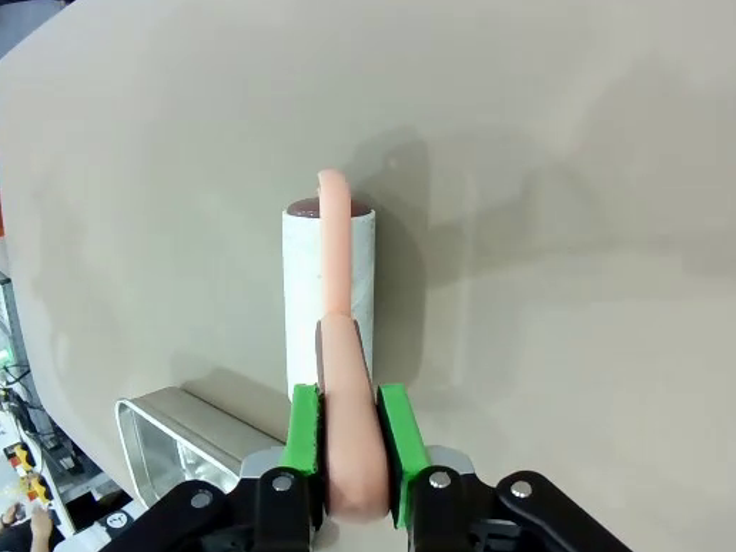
(1) For this image, determine the depth of the handle @ (344, 430).
Solution: 12.9 cm.
(2) For this image, determine the depth of point (333, 407).
Solution: 14.0 cm.
(3) For this image, determine the depth of point (397, 475).
Solution: 11.8 cm.
(4) For this image, determine the depth of point (494, 16).
Solution: 20.1 cm.
(5) For this image, determine the depth of point (564, 397).
Solution: 22.1 cm.
